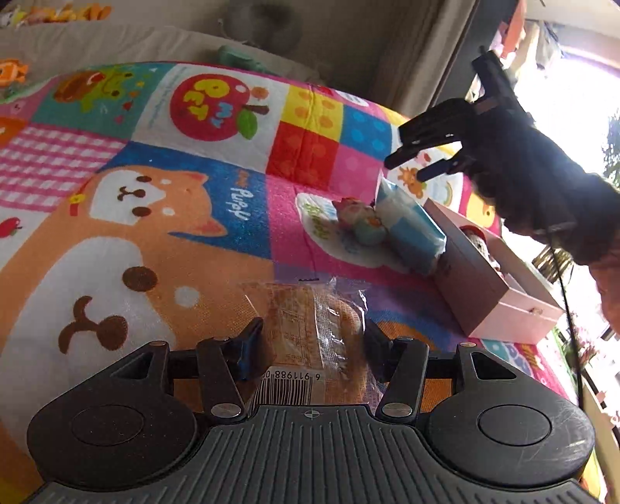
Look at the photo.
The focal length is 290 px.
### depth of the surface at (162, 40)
72.5 centimeters

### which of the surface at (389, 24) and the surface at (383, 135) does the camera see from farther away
the surface at (389, 24)

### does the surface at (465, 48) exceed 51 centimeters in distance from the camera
yes

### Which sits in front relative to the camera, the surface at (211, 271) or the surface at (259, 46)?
the surface at (211, 271)

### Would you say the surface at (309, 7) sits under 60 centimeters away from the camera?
no

